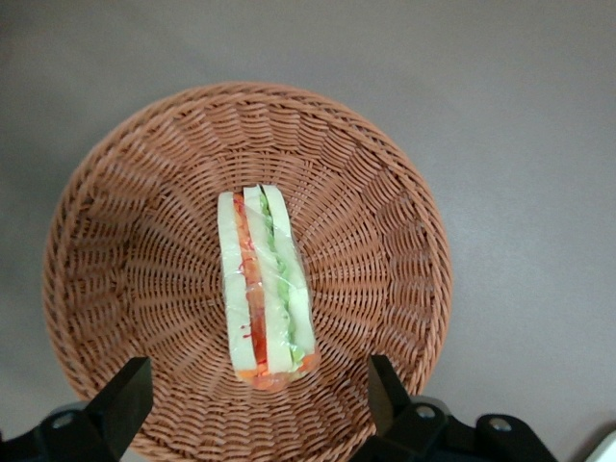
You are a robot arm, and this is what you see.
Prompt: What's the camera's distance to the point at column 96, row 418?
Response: About 10.8 cm.

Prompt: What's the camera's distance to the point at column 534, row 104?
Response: About 31.4 cm.

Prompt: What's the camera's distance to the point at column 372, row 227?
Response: About 30.7 cm.

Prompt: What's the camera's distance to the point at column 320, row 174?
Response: About 30.2 cm.

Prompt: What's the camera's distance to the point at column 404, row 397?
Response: About 11.6 cm.

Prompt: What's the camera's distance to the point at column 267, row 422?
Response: About 30.5 cm.

